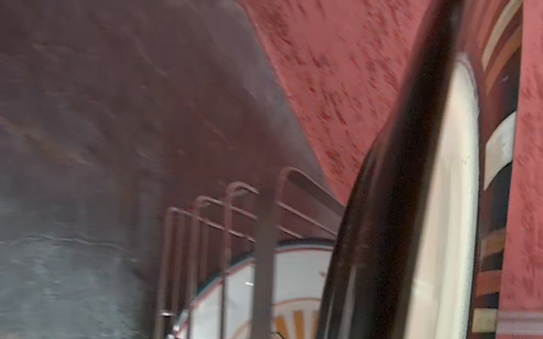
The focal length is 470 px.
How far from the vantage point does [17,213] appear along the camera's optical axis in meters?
0.26

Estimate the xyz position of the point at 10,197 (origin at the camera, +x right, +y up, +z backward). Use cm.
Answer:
(-12.9, -1.5, -25.3)

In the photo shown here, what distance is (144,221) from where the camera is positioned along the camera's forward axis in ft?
1.09

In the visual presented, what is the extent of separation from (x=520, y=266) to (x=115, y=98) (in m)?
0.69

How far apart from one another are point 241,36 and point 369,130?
0.21 m

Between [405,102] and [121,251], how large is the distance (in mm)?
272

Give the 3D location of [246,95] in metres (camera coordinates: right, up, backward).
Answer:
(-0.021, 0.066, -0.475)

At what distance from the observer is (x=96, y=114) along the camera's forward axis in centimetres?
30.7

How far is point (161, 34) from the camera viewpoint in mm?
371

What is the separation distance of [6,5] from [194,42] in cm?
16.0

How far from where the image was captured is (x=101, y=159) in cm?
30.6

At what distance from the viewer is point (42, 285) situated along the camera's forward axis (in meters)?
0.26

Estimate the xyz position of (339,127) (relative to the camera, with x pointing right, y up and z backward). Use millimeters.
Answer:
(92, 49, -607)

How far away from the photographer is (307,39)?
1.722 feet

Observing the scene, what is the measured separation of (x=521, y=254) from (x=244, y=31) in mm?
544

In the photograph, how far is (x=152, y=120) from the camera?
0.35m

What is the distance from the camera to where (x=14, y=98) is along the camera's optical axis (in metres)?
0.26
